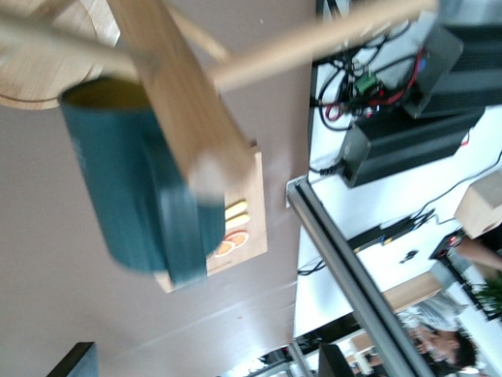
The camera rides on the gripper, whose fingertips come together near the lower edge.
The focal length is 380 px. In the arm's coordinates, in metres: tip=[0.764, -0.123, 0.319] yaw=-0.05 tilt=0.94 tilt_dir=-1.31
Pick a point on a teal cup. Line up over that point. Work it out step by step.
Teal cup: pixel (156, 228)
Going straight down, the gripper lands at: (79, 24)
Offset right in the picture ≈ -0.002 m
Offset up in the picture ≈ 0.055 m, after correcting for the viewing angle (in raw pixels, the point is below the landing spot)
Picture right, in the arm's axes = (cos(yaw), sin(yaw)) = (cos(-0.05), sin(-0.05)) = (0.999, -0.050)
Picture up, in the arm's axes = (-sin(yaw), cos(yaw)) = (0.050, 0.999)
Move = offset right * picture right + offset up * picture up = -0.002 * (0.999, -0.050) + 0.055 * (0.050, 0.999) = (0.001, 0.055) m
Target = tip + move = (0.764, -0.123) + (0.001, 0.055) = (0.765, -0.068) m
Distance to move = sqrt(0.001^2 + 0.055^2) = 0.055 m
Lined up before the move (within 0.02 m)? 0.055 >= 0.02, so no
